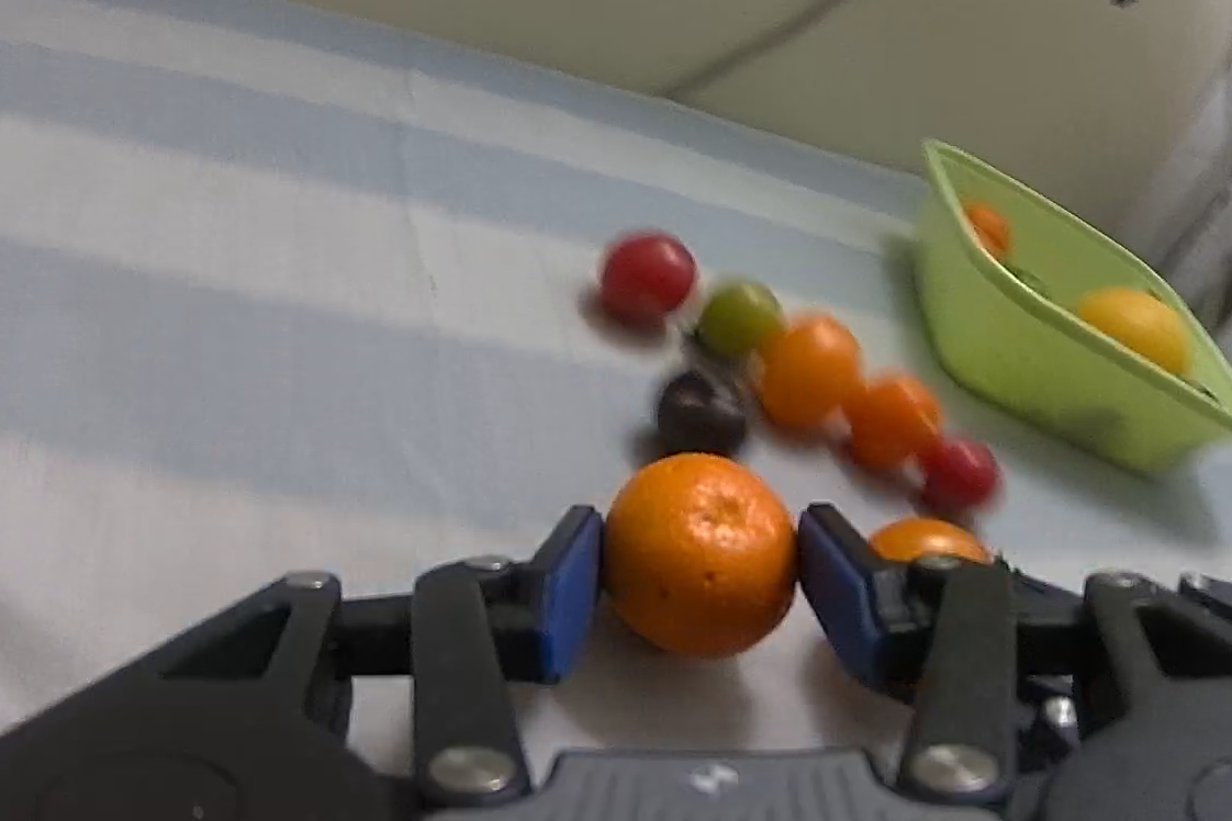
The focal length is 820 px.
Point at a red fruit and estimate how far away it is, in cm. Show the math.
Pixel: (647, 271)
Opposite edges: (600, 278), (695, 278)
Apparent span = 695 − 600 = 95 px
Physical span ≈ 2.9 cm
Distance from the camera = focal length × physical span ÷ apparent span = 820 × 2.9 ÷ 95 = 25.0 cm
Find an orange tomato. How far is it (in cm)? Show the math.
Pixel: (812, 366)
Opposite edges: (763, 410), (850, 332)
Apparent span = √((850 − 763)² + (410 − 332)²) = 117 px
Physical span ≈ 3.4 cm
Distance from the camera = focal length × physical span ÷ apparent span = 820 × 3.4 ÷ 117 = 23.8 cm
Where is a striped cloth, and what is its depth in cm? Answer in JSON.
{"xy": [196, 296], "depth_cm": 17.5}
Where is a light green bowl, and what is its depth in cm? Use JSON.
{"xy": [1007, 340], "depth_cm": 29.7}
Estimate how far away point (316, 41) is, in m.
0.32
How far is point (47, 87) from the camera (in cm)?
20.4
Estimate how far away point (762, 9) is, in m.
0.44
